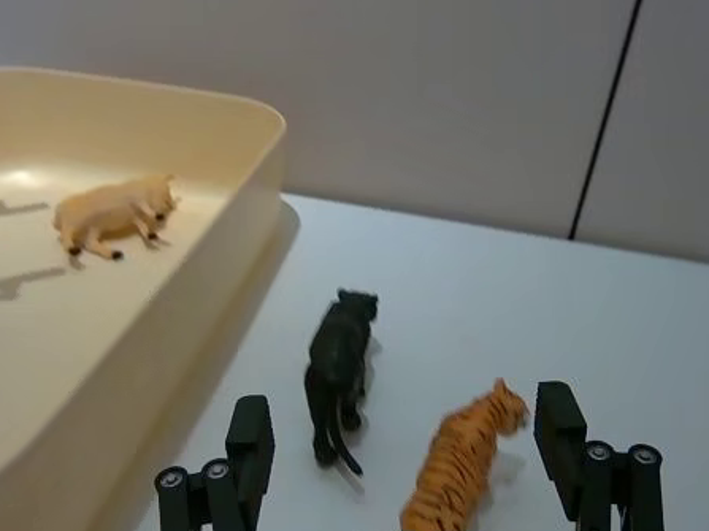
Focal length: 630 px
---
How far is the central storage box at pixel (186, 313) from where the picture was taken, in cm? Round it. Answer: 30 centimetres
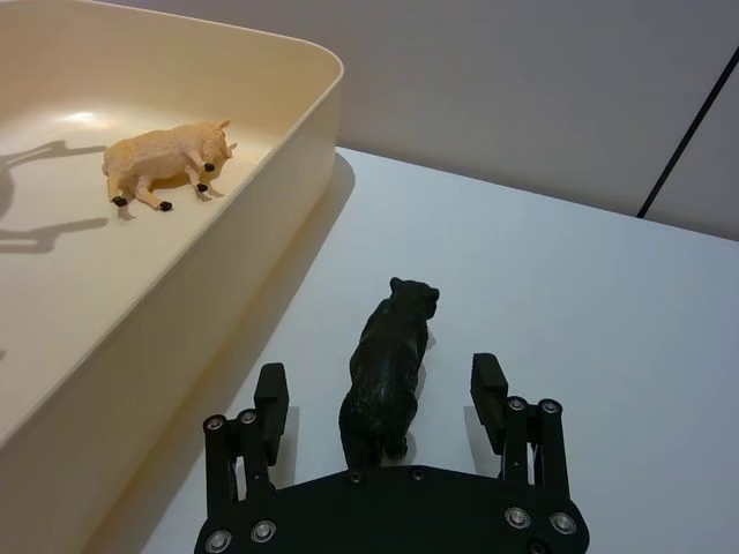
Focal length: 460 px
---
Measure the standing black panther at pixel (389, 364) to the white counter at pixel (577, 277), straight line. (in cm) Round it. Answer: 16 centimetres
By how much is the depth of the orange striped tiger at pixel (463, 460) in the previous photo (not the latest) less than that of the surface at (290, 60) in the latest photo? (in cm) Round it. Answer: 7 centimetres
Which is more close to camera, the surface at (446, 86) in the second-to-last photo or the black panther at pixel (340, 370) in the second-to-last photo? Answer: The black panther at pixel (340, 370) in the second-to-last photo
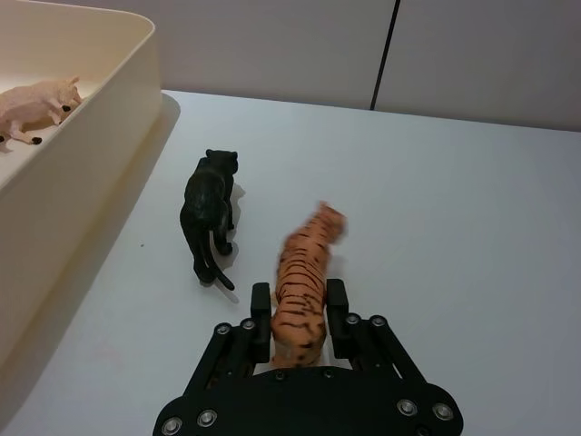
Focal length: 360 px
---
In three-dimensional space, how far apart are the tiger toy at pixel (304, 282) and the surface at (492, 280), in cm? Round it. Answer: 14 centimetres
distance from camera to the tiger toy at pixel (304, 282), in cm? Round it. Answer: 16 centimetres
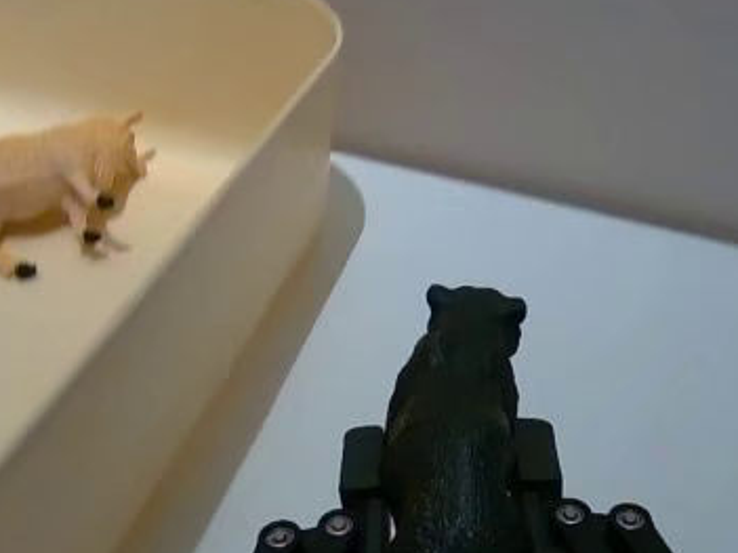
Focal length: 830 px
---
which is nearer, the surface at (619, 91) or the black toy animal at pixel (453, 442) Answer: The black toy animal at pixel (453, 442)
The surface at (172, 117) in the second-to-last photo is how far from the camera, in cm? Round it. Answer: 34 centimetres
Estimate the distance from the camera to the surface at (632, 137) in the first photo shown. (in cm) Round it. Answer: 41 centimetres
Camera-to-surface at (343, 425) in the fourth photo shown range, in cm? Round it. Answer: 25 centimetres
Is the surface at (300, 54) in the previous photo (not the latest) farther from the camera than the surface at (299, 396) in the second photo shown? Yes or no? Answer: Yes
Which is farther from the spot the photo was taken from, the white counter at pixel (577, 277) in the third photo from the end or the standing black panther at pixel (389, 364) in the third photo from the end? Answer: The white counter
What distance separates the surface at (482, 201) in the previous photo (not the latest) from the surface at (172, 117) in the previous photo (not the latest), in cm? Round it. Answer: 29 centimetres
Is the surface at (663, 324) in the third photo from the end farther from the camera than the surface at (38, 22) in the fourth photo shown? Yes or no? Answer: No
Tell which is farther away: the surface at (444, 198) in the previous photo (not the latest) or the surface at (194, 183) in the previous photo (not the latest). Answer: The surface at (444, 198) in the previous photo (not the latest)
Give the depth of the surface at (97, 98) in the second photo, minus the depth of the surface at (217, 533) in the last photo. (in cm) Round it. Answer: 12 centimetres
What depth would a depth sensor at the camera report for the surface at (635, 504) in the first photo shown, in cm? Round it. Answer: 14 centimetres
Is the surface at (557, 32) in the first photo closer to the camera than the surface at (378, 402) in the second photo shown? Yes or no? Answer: No
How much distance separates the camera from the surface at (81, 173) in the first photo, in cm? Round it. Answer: 49 centimetres
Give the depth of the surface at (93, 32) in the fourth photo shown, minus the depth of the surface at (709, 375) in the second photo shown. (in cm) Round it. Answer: 12 centimetres
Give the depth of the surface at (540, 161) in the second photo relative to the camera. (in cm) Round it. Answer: 32 centimetres
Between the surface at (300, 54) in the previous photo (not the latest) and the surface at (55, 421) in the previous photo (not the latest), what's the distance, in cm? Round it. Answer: 35 centimetres
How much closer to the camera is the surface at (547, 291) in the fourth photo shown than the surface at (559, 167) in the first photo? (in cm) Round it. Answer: 14 centimetres
